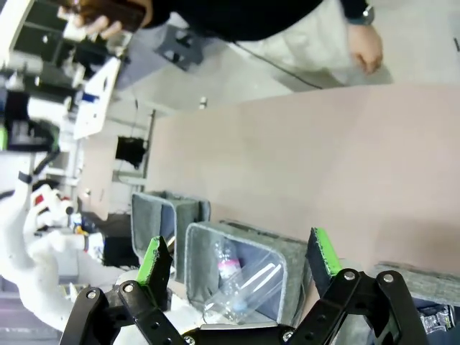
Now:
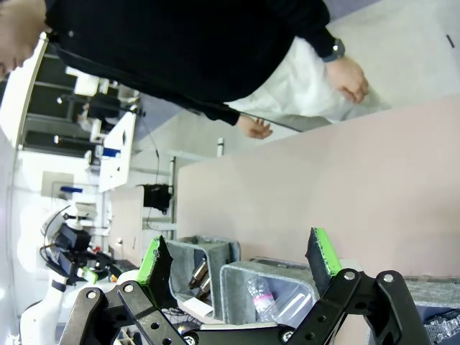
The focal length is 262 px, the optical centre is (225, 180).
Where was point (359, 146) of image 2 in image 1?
[352, 118]
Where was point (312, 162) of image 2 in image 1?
[298, 127]
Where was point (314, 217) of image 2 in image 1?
[293, 185]
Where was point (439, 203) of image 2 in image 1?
[430, 192]
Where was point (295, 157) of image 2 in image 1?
[280, 120]
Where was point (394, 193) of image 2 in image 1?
[383, 172]
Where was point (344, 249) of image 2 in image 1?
[321, 223]
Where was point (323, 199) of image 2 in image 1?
[305, 167]
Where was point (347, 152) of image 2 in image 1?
[338, 122]
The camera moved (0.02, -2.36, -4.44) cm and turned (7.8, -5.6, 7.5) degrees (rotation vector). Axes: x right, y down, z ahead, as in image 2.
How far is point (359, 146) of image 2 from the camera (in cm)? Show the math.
Match in image 1: (352, 118)
Lens distortion: too large to triangulate
Depth by eye ~ 51.1 cm
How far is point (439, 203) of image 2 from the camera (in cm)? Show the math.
Match in image 1: (430, 192)
Lens distortion: too large to triangulate
Depth by eye ~ 34.2 cm
